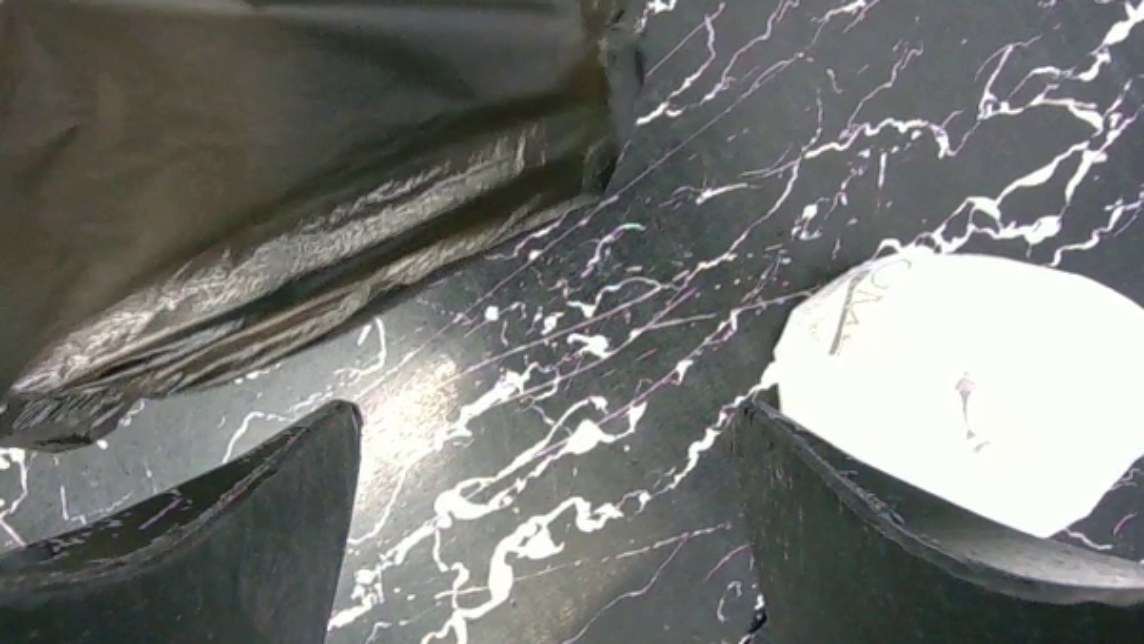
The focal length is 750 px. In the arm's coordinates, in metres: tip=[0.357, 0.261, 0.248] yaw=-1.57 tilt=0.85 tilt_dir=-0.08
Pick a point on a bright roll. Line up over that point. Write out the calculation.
Bright roll: pixel (967, 366)
Going straight down, the gripper lands at: (515, 352)
Offset right in the image ≈ 0.185 m
Offset up in the image ≈ -0.003 m
Image right, in the arm's axes = (cos(yaw), sin(yaw)) = (cos(-1.57), sin(-1.57)) = (0.001, -1.000)
Image up, in the arm's axes = (-sin(yaw), cos(yaw)) = (1.000, 0.001)
Move = offset right · image right + offset up · image up = 0.185 · (0.001, -1.000) + (-0.003) · (1.000, 0.001) = (-0.003, -0.185) m
Goal = tip + move = (0.357, 0.261) + (-0.003, -0.185) = (0.354, 0.076) m
Length of the move = √((-0.003)² + (-0.185)²) = 0.185 m
Lined up to begin with (within 0.02 m)? 0.185 ≥ 0.02, so no
